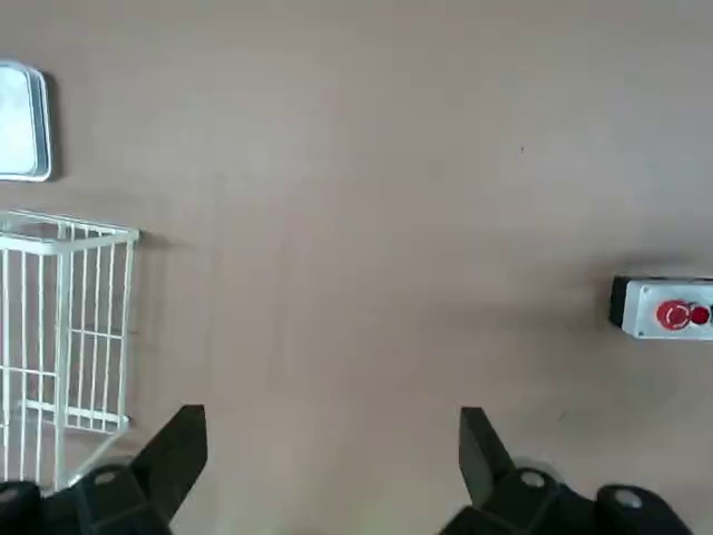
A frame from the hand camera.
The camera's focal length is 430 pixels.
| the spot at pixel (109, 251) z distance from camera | 24.3 in |
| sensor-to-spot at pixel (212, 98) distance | 22.8 in |
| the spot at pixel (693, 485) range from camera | 25.9 in |
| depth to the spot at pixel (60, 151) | 23.6 in |
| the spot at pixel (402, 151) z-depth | 23.0 in |
